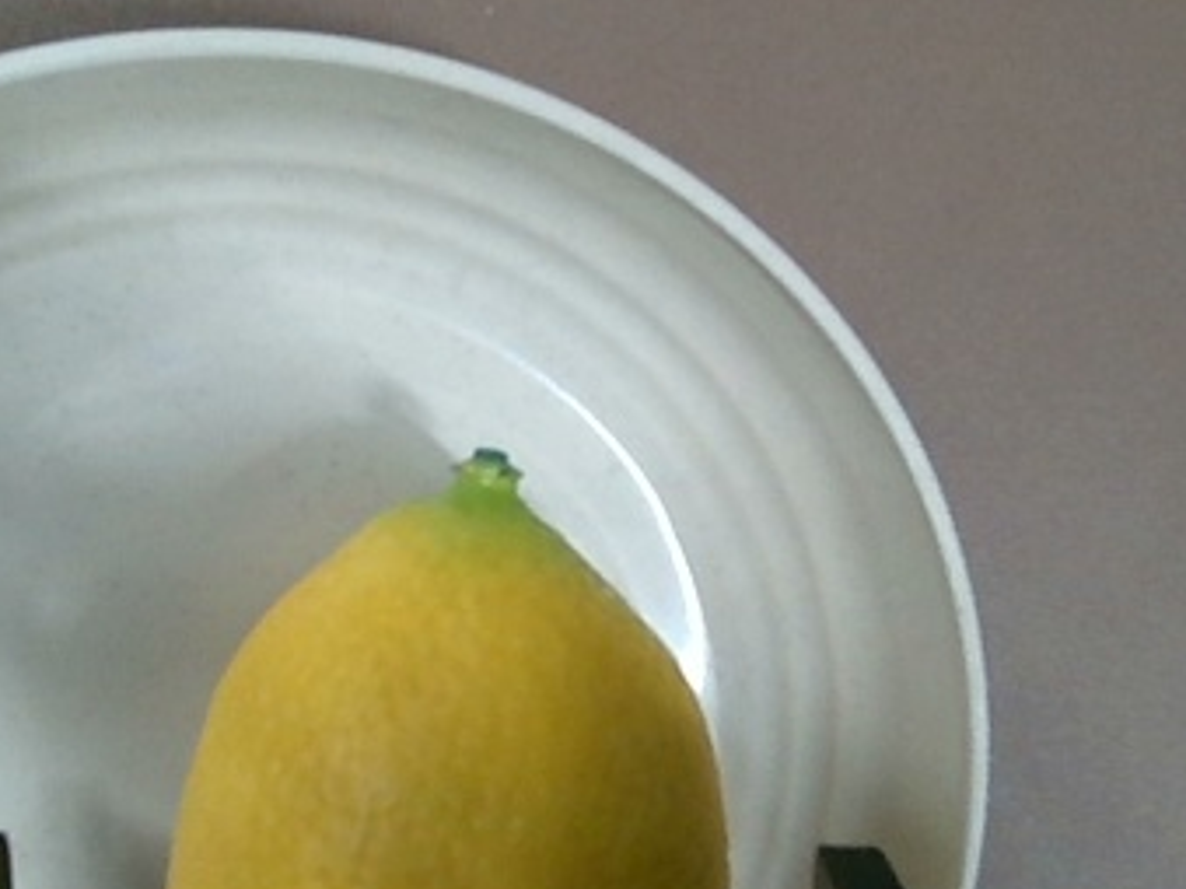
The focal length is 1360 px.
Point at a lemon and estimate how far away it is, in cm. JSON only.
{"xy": [449, 873], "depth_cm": 13.0}
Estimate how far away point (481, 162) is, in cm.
16.8
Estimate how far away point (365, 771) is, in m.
0.134
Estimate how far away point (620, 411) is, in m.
0.184
